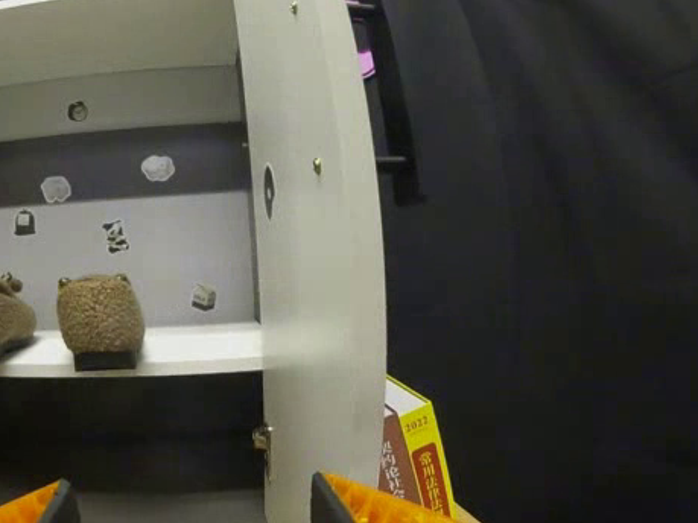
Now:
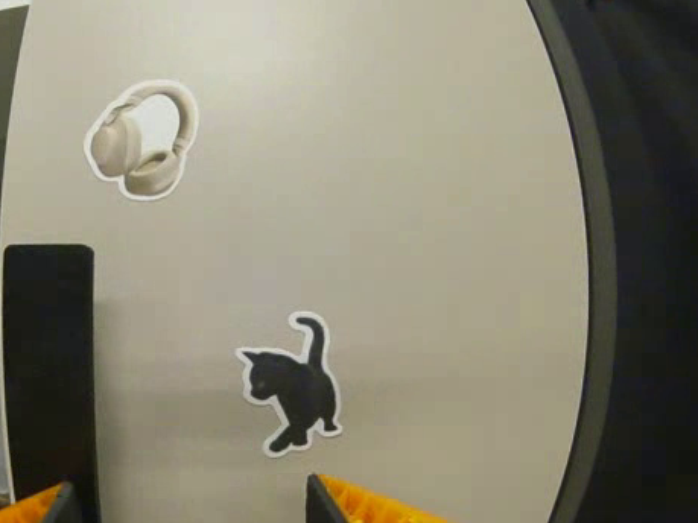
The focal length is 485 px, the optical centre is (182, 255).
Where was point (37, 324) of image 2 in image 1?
moved
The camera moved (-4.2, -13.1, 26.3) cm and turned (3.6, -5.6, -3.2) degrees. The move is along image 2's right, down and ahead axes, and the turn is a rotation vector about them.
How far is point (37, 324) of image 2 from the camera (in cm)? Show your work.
Match in image 1: it moved, so can't triangulate
Depth by eye ≈ 15.9 cm
